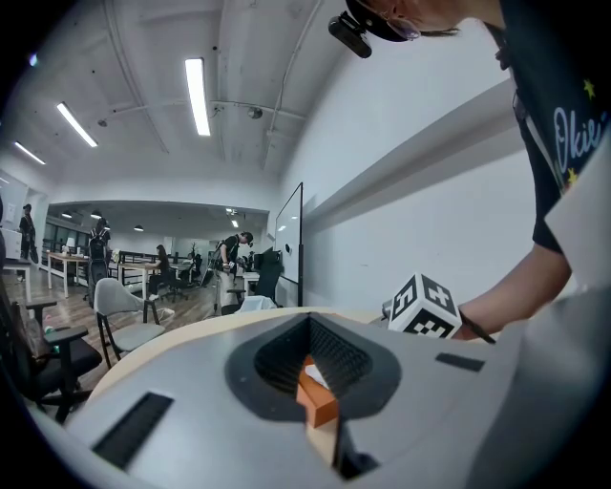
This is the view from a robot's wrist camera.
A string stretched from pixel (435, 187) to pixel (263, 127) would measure 103 inches.
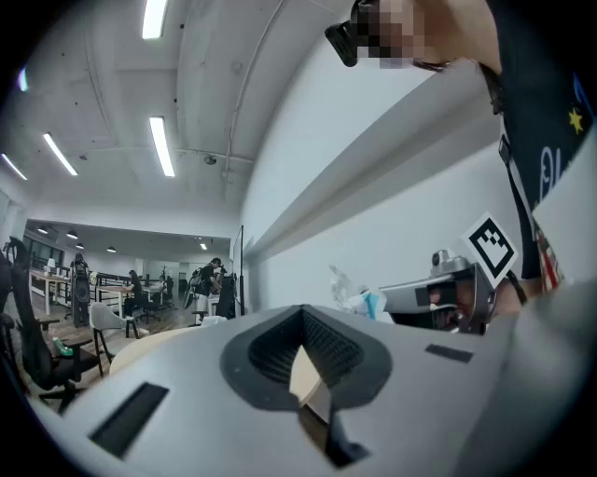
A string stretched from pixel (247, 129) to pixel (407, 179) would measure 85 inches.
